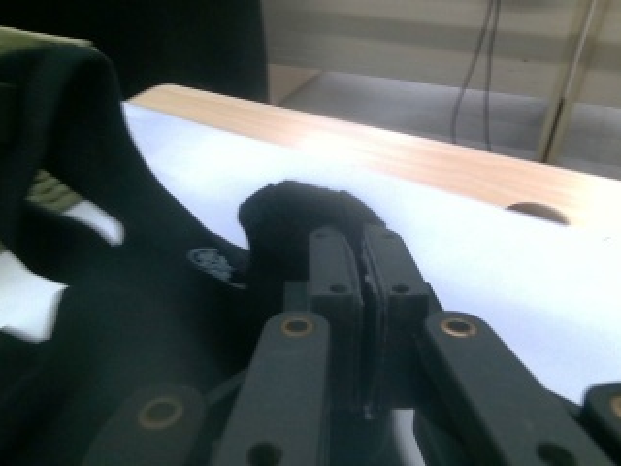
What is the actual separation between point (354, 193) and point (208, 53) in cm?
98.9

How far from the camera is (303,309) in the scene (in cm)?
8.6

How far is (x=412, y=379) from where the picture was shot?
0.079m

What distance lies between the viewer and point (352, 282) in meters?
0.084

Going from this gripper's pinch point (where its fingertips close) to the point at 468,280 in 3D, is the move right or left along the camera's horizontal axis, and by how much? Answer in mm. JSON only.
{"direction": "right", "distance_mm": 91}

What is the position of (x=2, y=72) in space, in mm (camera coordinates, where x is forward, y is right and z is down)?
(170, -125, -65)

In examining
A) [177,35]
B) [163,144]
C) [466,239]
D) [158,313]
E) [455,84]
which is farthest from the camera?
[455,84]

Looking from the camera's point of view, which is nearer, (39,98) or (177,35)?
(39,98)

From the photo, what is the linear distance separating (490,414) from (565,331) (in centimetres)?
22.3

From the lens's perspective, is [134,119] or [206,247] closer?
[206,247]

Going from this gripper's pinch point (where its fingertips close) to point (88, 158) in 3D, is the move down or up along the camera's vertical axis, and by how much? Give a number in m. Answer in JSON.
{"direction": "up", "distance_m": 0.038}

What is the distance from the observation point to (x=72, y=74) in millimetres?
167

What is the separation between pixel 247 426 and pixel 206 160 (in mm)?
390

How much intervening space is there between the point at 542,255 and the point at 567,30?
116.6cm

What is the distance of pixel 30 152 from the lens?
0.169 meters

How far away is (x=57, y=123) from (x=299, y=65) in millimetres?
1608

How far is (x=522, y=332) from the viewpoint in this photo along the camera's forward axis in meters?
0.238

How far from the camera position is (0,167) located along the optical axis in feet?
0.562

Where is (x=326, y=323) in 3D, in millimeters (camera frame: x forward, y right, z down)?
(73, 3, 15)

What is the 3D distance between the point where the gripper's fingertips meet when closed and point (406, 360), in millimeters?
38

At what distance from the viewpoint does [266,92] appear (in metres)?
1.418

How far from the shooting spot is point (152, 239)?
0.183m

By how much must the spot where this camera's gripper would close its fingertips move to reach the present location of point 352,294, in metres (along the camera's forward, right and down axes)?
(-0.033, -0.002, 0.005)

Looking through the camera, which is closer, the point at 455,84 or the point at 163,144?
the point at 163,144

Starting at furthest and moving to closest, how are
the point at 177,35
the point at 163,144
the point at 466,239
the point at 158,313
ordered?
1. the point at 177,35
2. the point at 163,144
3. the point at 466,239
4. the point at 158,313

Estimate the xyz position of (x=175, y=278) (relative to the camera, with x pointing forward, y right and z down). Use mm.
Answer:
(174, -55, 19)

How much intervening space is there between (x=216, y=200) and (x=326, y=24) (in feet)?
4.400
